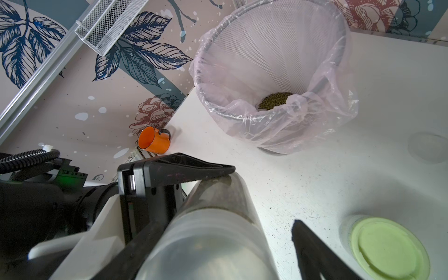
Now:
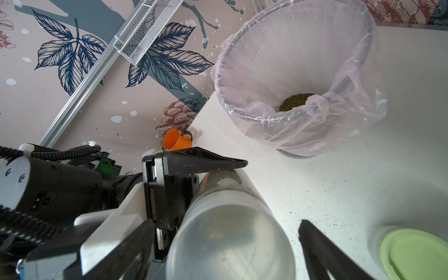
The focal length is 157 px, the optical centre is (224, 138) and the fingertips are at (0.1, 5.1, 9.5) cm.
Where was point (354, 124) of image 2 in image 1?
[329, 123]
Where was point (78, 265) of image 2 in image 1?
out of view
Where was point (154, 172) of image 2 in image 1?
[132, 182]
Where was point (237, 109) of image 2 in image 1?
[218, 107]
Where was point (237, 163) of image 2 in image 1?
[225, 169]
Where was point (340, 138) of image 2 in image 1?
[316, 137]
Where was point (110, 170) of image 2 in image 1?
[73, 180]
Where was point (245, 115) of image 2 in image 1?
[226, 114]
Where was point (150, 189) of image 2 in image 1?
[129, 204]
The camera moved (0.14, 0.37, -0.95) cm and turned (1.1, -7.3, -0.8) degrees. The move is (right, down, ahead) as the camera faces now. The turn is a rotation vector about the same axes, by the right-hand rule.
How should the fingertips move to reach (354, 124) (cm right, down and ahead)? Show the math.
In image 1: (329, 123)
Lens distortion: small
With the camera's turn undone = (329, 123) rotated by (-1.1, 7.3, 0.8) degrees = (361, 126)
Shift in x = 361 - 354 = 7 px, too small to triangulate
Depth ≈ 22.1 cm
Right of the camera ≈ 18.2 cm
Down from the camera ≈ -1.8 cm
From the fingertips = (right, down, depth) - fingertips = (18.2, -1.8, 22.1) - (0.1, 5.1, 9.5) = (18.1, -6.9, 12.6) cm
Between the fingers? no
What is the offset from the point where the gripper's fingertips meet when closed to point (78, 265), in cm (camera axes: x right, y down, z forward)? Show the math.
In image 1: out of view, so can't triangulate
Depth ≈ 7.8 cm
Right of the camera ≈ -7.3 cm
Down from the camera ≈ 5.9 cm
From the fingertips = (right, down, depth) - fingertips = (-7.3, 5.9, 7.8) - (0.1, 5.1, 9.5) = (-7.4, 0.8, -1.7) cm
Between the fingers? no
